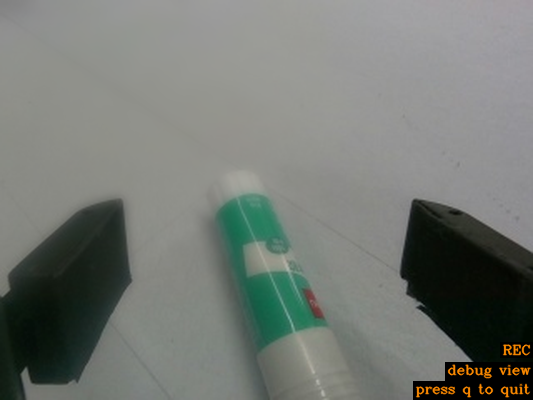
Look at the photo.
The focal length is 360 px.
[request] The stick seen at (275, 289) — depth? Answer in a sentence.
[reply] It's 12.1 centimeters away.
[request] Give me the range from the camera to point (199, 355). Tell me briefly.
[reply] Roughly 13.3 centimeters from the viewpoint.
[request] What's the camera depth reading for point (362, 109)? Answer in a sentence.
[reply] It's about 21.6 centimeters away.
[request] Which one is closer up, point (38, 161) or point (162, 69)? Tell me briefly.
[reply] Looks like point (38, 161).
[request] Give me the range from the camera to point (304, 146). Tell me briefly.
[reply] Looks like 19.9 centimeters.
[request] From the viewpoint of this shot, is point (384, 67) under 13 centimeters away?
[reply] No
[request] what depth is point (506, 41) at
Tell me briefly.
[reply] About 25.6 centimeters from the camera.
